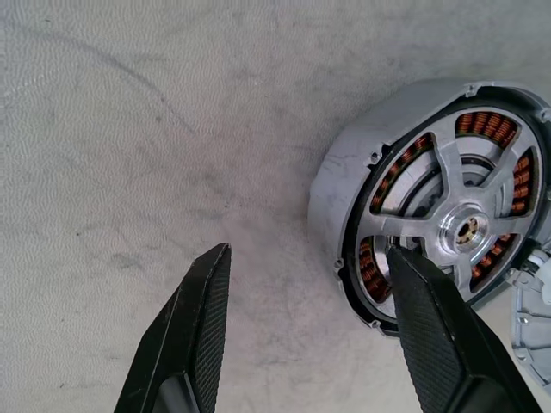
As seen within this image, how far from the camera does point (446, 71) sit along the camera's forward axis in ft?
0.42

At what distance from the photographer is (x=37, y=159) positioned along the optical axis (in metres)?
0.10

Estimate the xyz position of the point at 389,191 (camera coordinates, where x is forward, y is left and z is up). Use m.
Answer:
(0.109, -0.038, 0.005)

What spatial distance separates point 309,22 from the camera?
0.11 m

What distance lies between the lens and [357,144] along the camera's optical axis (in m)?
0.11

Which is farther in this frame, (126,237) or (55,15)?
(126,237)

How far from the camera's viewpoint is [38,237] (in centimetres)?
10.5

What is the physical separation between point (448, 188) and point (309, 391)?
122 millimetres

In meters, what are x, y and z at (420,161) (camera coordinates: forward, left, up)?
(0.108, -0.048, 0.014)

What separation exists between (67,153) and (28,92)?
0.02m

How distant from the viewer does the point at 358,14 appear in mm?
111

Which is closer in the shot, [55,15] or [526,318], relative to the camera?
[55,15]

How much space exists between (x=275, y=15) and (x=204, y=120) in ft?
0.13

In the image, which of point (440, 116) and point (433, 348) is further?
point (440, 116)

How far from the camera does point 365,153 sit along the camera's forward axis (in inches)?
3.94

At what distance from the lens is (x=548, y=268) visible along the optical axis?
12.4 cm

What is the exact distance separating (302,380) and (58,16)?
0.17 metres
